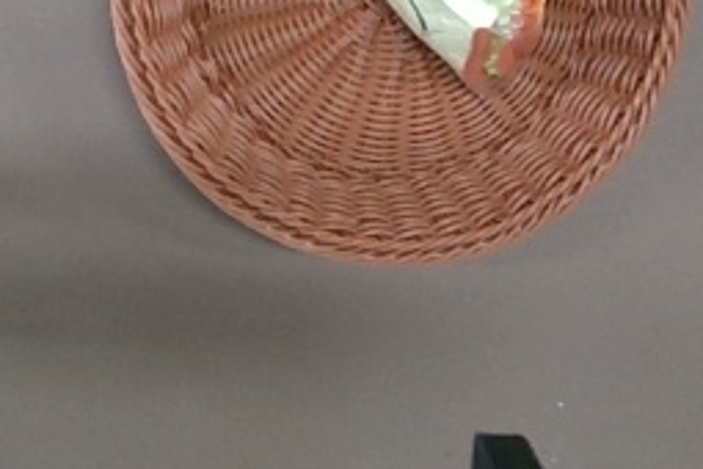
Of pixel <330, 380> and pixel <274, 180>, pixel <274, 180> is higher.
